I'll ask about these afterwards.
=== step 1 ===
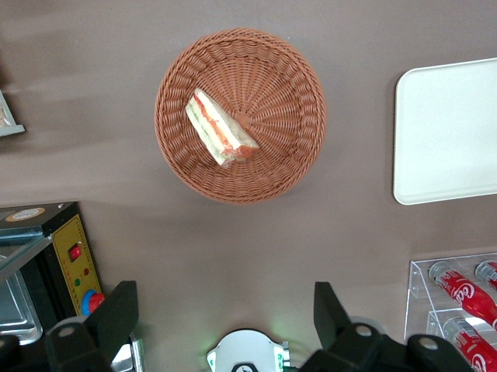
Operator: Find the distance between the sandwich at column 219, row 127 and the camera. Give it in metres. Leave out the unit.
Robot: 0.473
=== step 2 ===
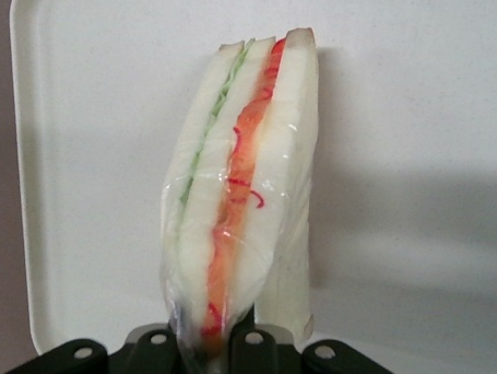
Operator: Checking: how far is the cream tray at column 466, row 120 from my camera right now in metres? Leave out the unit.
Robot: 0.194
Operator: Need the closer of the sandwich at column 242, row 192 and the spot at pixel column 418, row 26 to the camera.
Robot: sandwich at column 242, row 192
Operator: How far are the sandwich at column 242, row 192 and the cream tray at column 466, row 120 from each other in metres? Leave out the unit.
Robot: 0.119
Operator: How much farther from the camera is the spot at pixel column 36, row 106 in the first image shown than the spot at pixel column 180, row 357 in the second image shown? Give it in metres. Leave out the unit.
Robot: 0.432
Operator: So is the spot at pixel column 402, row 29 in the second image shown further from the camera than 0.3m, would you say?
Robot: Nope.
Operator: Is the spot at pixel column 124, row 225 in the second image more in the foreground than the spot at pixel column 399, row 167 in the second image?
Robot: Nope.
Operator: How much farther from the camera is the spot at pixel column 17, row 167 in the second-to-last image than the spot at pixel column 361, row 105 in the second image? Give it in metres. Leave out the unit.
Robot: 0.380
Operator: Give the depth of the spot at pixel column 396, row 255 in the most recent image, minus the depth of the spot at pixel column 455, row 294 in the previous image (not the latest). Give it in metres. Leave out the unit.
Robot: -0.404
